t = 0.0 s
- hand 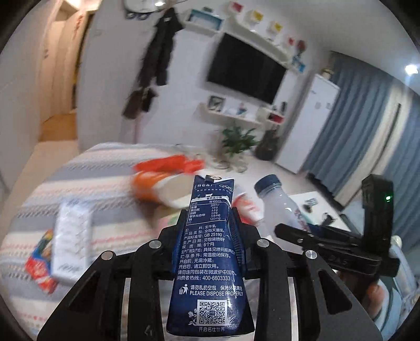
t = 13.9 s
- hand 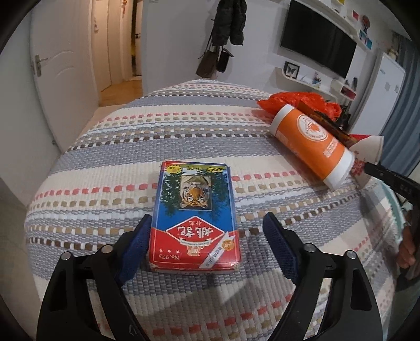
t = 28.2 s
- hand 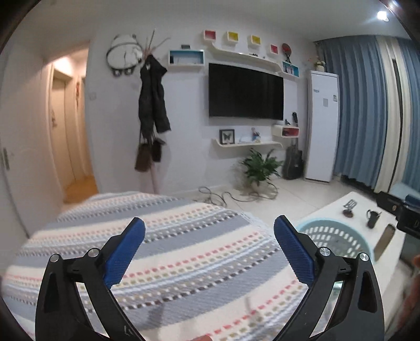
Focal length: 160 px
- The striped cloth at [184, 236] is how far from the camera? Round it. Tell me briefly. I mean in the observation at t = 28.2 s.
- The striped cloth at [184, 236] appears at a camera distance of 0.3 metres.
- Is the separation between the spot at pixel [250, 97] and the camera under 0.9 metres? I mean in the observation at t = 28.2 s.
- No
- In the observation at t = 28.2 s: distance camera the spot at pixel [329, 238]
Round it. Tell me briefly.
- The estimated depth of the spot at pixel [329, 238] from the camera is 0.4 metres.
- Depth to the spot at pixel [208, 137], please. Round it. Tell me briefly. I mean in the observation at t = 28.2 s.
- The distance from the camera to the spot at pixel [208, 137] is 1.8 metres.
